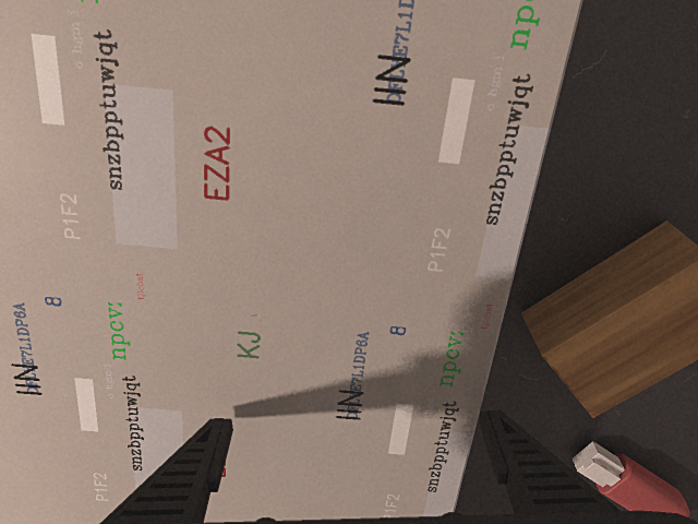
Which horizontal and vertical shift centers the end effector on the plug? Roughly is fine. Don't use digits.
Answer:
four inches right, then three inches down
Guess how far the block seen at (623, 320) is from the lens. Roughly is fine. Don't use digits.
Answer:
seven inches
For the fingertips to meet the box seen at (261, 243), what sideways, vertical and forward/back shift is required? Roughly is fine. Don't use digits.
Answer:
one inch left, then two inches up, then zero inches forward
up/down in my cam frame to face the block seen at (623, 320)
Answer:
up
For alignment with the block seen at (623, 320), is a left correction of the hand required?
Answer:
no
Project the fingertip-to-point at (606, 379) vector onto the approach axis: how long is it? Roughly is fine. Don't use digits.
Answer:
one inch
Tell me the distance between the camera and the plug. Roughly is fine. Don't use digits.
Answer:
nine inches
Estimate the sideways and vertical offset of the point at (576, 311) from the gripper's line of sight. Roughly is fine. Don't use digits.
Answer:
three inches right, then one inch up
